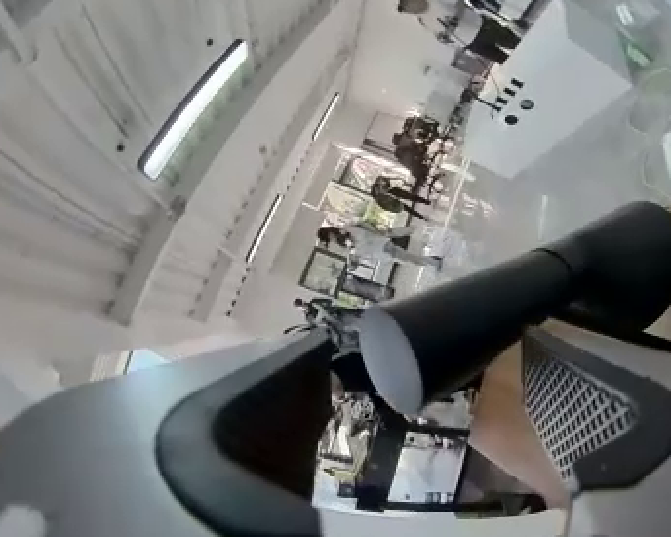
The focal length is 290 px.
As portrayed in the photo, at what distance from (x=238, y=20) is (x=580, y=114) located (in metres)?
3.032

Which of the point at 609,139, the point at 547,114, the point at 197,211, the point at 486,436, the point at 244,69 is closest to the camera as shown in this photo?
the point at 486,436

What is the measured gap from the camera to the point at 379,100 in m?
5.486

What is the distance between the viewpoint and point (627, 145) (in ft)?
3.552

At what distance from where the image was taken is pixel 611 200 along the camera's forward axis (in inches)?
46.98

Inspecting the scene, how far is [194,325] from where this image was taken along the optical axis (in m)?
4.198

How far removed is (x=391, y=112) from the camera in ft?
18.315

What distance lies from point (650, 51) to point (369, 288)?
19.346 feet

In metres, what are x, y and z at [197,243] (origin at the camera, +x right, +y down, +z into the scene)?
(-1.689, -0.255, 3.685)

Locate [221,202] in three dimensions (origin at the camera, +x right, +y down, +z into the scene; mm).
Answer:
(-1484, -791, 3800)

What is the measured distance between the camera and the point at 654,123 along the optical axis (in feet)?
2.836

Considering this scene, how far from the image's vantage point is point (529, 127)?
181.7 centimetres

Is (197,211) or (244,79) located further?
(197,211)

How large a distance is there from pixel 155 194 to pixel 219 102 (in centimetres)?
113.9

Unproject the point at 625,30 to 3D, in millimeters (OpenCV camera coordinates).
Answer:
(2182, -1788, 1044)

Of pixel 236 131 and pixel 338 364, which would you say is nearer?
pixel 338 364

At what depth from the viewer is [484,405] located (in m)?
0.827

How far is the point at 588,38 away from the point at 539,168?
1268 mm

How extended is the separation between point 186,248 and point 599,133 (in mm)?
4196

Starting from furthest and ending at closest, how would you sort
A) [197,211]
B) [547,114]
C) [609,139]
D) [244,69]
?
[197,211] → [244,69] → [547,114] → [609,139]

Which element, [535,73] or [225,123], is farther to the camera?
[225,123]

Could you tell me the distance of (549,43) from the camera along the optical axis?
1185 mm

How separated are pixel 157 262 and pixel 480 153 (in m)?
3.063
